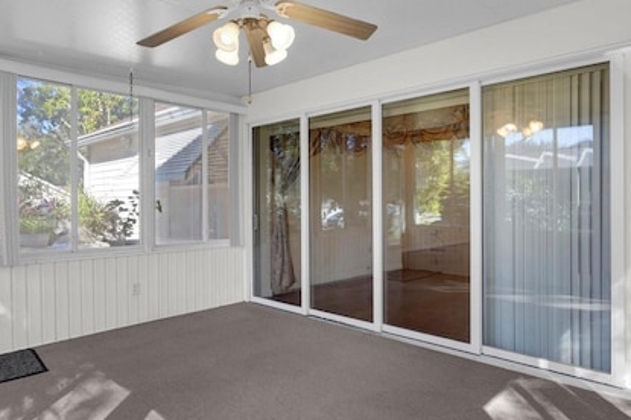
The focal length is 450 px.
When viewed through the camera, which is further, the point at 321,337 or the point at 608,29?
the point at 321,337

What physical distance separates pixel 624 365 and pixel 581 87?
1.85m

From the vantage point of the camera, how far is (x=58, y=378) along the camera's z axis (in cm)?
324

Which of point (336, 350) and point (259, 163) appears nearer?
point (336, 350)

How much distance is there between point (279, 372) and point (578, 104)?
2.84 metres

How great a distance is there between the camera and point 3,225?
3670 mm

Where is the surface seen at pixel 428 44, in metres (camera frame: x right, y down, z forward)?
(0.95, -1.40, 3.85)

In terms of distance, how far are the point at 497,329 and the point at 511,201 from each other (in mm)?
1005

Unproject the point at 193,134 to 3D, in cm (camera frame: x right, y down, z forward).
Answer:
(-140, -86, 516)

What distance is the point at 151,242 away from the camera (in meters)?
4.74

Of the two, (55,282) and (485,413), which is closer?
(485,413)

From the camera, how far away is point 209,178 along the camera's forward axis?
5.25 metres

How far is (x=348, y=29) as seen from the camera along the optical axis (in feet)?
8.39

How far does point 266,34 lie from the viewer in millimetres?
2501

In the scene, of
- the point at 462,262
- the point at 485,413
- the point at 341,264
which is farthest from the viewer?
the point at 341,264

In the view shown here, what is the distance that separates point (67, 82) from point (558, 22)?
4.03 meters

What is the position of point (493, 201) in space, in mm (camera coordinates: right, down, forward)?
(1387, -67, 3603)

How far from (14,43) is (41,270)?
1916 millimetres

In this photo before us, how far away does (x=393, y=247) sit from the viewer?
424 cm

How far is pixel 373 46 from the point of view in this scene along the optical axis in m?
3.87

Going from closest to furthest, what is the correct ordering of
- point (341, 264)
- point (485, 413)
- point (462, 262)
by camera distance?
point (485, 413), point (462, 262), point (341, 264)

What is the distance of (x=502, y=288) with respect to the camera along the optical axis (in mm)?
3584

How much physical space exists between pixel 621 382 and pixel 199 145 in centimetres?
438
